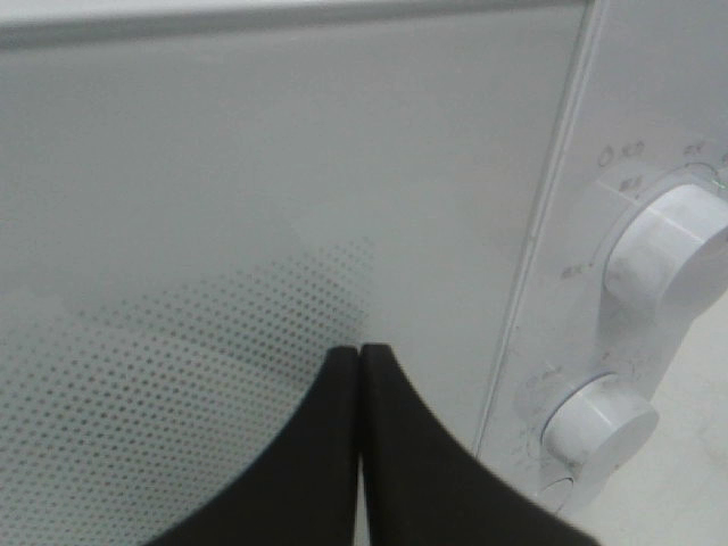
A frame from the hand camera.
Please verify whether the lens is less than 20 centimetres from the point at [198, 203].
yes

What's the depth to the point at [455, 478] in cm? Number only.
7.1

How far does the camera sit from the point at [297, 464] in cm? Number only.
7.5

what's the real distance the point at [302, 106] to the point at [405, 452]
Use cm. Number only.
5.6

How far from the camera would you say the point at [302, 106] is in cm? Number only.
9.3

